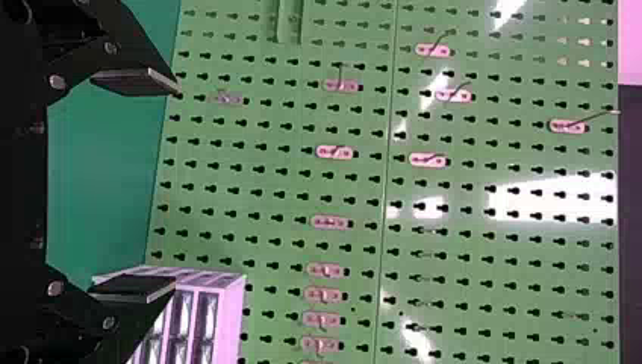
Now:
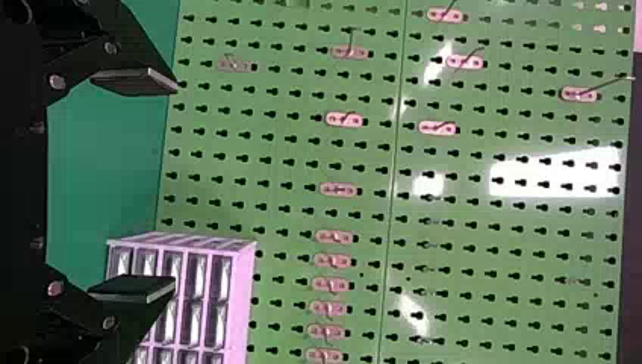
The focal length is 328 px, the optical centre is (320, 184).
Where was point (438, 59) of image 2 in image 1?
[427, 93]
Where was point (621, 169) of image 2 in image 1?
[613, 200]
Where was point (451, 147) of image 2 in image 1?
[442, 179]
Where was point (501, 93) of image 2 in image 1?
[490, 125]
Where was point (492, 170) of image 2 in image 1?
[484, 202]
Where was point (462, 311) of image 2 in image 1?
[457, 348]
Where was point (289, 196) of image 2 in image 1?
[280, 228]
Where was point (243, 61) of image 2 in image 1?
[235, 95]
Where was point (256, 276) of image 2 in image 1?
[246, 311]
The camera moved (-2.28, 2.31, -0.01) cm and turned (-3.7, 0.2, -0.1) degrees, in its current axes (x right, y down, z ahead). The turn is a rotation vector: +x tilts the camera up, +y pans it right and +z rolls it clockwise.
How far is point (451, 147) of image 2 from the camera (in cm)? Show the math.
In image 1: (442, 179)
Lens distortion: small
Corrected for the turn = (442, 179) rotated by (3.7, -0.2, 0.1) degrees = (441, 158)
Disparity in y = 158 - 147 = 11 px
Pixels from centre = 158 - 184 = -26 px
Depth = (focal length * move down - pixels from centre * move ahead) / disparity = (328 * 2.31 - (-26) * (-0.01)) / 11 = (757.68 - 0.26) / 11 = 757.42 / 11 = 68.9 cm
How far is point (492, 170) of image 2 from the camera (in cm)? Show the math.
In image 1: (484, 202)
Lens distortion: small
Corrected for the turn = (484, 202) rotated by (3.7, -0.2, 0.1) degrees = (482, 181)
Disparity in y = 181 - 170 = 11 px
Pixels from centre = 181 - 184 = -3 px
Depth = (focal length * move down - pixels from centre * move ahead) / disparity = (328 * 2.31 - (-3) * (-0.01)) / 11 = (757.68 - 0.03) / 11 = 757.65 / 11 = 68.9 cm
